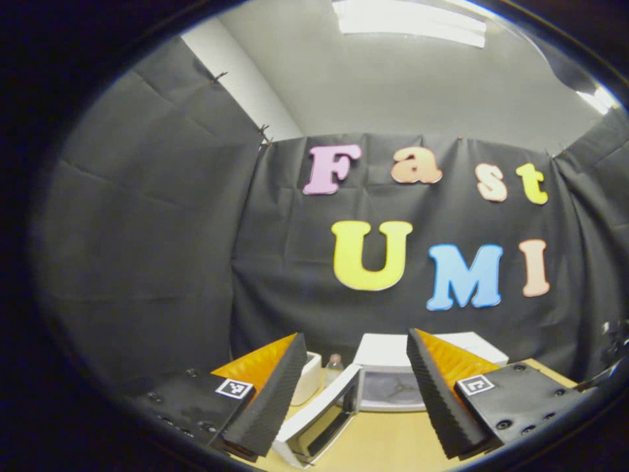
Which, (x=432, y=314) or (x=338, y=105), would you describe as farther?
(x=338, y=105)

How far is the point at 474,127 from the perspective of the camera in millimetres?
1639

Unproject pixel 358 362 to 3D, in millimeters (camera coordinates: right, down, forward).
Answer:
(95, 366, 435)

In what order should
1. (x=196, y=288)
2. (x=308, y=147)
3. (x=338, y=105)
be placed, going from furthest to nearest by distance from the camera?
(x=338, y=105)
(x=308, y=147)
(x=196, y=288)

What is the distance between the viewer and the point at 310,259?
913 mm

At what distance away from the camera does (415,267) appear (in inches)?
30.60

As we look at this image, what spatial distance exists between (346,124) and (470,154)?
2.082 m

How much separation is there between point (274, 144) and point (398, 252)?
105.5cm

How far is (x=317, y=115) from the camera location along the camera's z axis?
2414mm

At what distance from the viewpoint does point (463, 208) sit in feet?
2.507

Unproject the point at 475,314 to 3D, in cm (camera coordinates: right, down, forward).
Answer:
(65.7, 38.1, 62.9)

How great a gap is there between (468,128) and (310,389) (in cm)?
302.6

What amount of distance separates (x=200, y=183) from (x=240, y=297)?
0.639 meters

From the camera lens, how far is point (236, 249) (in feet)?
3.395

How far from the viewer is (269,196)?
3.575ft

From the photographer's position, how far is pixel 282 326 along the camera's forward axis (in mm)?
849

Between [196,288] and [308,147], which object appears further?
[308,147]

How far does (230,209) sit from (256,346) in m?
0.776

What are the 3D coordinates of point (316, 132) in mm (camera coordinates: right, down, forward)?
(-41, -1732, 2757)

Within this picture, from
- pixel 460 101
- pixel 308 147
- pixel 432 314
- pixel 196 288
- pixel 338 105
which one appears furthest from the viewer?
pixel 338 105

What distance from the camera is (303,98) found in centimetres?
211.1

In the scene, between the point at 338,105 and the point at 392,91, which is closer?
the point at 392,91

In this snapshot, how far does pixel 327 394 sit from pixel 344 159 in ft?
3.611
